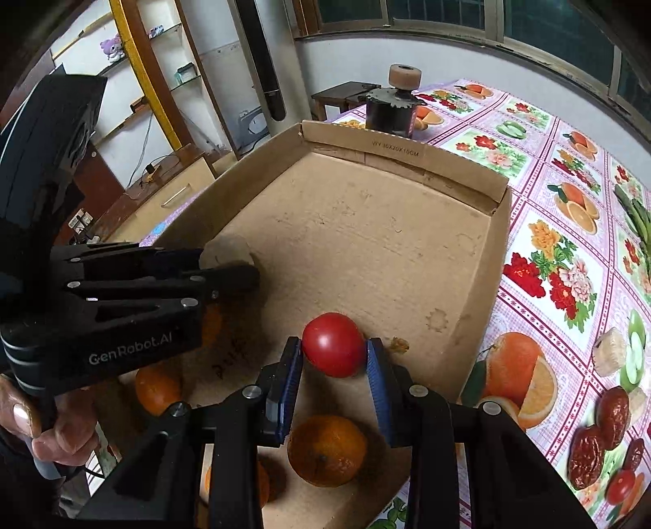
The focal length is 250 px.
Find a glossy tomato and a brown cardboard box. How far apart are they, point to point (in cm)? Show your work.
Glossy tomato: pixel (335, 344), depth ≈ 10.8 cm
Brown cardboard box: pixel (499, 261), depth ≈ 11.8 cm
Gap across the image ≈ 10.0 cm
Depth gap = 11.8 - 10.8 = 1.0 cm
Total distance = √(gap across the image² + depth gap²) = √(10.0² + 1.0²) = 10.0 cm
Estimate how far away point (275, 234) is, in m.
0.184
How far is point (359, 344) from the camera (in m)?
0.112
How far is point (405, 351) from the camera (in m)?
0.130
